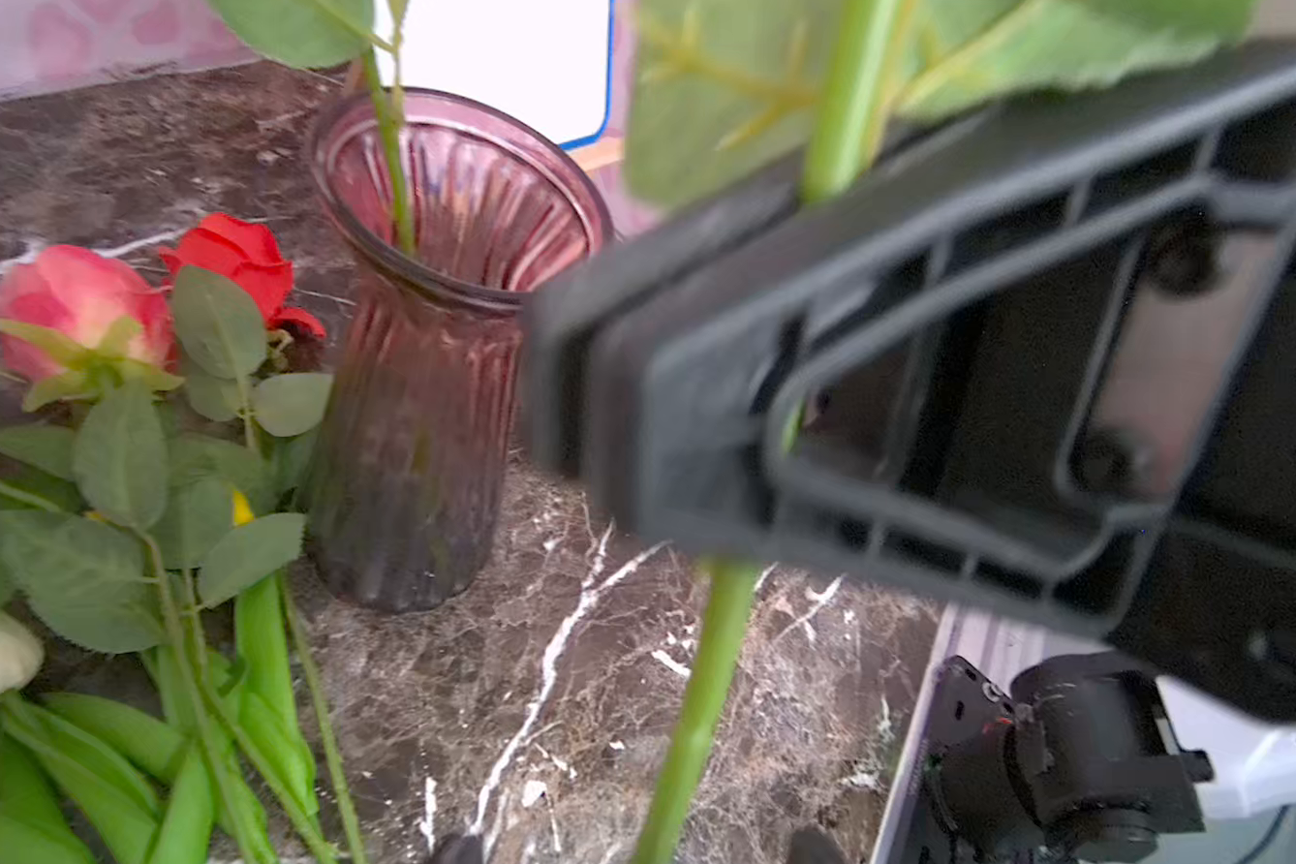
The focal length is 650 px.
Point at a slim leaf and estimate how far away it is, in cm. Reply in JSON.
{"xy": [122, 468], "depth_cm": 27.5}
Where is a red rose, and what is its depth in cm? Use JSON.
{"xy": [231, 246], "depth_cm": 35.8}
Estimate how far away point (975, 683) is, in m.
0.484
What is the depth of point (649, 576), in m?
0.429
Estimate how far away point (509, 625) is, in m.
0.375
